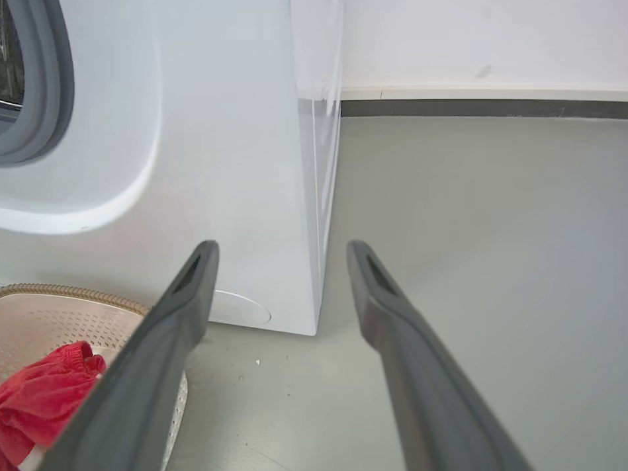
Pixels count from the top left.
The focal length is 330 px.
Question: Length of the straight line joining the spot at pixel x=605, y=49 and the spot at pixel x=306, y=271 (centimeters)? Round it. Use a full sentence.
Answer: A straight line from the spot at pixel x=605, y=49 to the spot at pixel x=306, y=271 would be 78 centimeters long.

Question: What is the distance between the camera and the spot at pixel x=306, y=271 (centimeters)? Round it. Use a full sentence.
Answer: Along the camera's viewing axis, the spot at pixel x=306, y=271 is 32 centimeters out.

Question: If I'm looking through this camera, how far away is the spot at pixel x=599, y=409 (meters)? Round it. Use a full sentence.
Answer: In this image, the depth of the spot at pixel x=599, y=409 is roughly 0.42 meters.

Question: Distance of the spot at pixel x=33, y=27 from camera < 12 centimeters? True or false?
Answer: False.

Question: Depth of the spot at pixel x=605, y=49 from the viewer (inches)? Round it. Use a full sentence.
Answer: In camera coordinates, the spot at pixel x=605, y=49 has a depth of 26 inches.

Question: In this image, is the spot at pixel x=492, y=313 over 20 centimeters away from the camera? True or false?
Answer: True.

